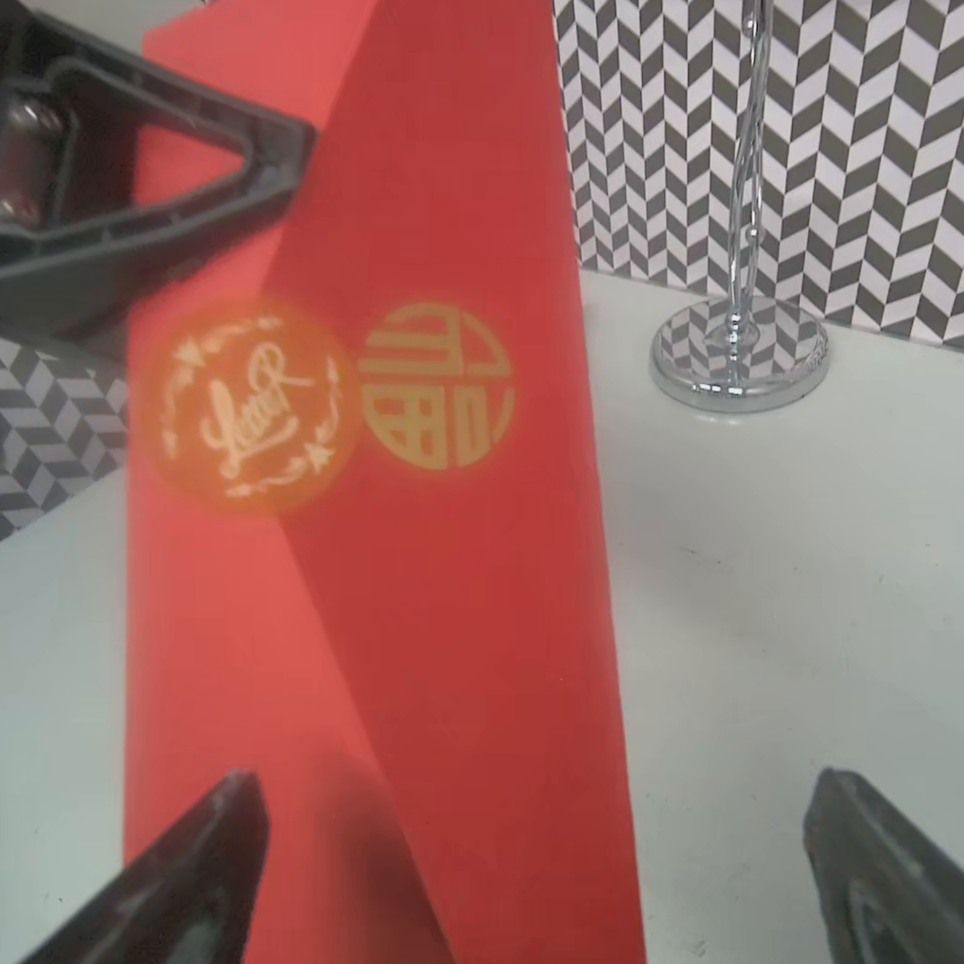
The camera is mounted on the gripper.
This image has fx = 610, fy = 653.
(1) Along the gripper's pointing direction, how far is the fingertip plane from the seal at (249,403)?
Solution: Close to 4.1 cm.
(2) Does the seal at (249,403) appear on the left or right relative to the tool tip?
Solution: Going by the photo, left.
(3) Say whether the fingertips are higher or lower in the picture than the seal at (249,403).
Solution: The fingertips are lower in the picture.
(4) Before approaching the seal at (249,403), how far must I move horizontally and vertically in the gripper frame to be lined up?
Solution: Move the gripper 4.7 cm left and 4.4 cm up.
